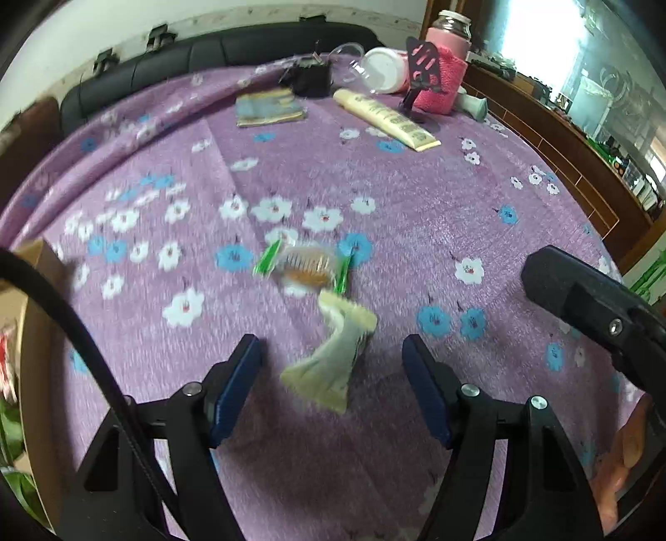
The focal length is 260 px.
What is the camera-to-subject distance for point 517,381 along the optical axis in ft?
0.39

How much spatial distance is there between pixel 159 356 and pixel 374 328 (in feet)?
0.39

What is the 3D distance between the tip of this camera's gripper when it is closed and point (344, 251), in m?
0.06

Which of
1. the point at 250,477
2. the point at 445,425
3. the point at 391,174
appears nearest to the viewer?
the point at 445,425

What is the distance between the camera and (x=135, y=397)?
0.10 meters

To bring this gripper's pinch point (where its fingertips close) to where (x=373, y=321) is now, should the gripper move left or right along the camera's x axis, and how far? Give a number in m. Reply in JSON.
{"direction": "right", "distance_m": 0.023}

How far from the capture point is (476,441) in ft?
0.16

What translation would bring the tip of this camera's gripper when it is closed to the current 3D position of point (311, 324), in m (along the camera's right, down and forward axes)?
(-0.009, -0.009, 0.001)

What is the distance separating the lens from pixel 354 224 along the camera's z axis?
17.1cm

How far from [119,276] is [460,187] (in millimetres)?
291

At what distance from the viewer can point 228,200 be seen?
0.561 feet

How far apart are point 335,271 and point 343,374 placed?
0.05 m

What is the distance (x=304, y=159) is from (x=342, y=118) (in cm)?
10.8

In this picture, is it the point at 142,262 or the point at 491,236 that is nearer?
the point at 142,262

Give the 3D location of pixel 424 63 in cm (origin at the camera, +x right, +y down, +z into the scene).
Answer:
(12.2, -27.3, 23.0)

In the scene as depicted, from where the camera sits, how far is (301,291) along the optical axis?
141 millimetres

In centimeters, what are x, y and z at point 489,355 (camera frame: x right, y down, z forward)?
(9.7, 4.9, 12.8)

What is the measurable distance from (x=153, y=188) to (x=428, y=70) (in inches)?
13.66

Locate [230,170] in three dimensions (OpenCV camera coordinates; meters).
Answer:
(-0.083, -0.087, 0.192)

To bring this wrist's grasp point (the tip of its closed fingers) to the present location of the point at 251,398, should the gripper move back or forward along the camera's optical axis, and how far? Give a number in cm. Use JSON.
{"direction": "back", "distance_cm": 2.3}

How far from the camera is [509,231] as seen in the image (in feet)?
0.61

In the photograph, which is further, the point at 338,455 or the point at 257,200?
the point at 257,200

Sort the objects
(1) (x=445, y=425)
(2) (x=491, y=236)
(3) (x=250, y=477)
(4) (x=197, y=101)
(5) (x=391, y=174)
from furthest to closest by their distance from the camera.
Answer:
(4) (x=197, y=101), (5) (x=391, y=174), (2) (x=491, y=236), (3) (x=250, y=477), (1) (x=445, y=425)

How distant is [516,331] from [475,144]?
0.855 ft

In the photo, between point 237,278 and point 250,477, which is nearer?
point 250,477

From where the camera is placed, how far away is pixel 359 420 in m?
0.11

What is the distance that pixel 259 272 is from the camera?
144 mm
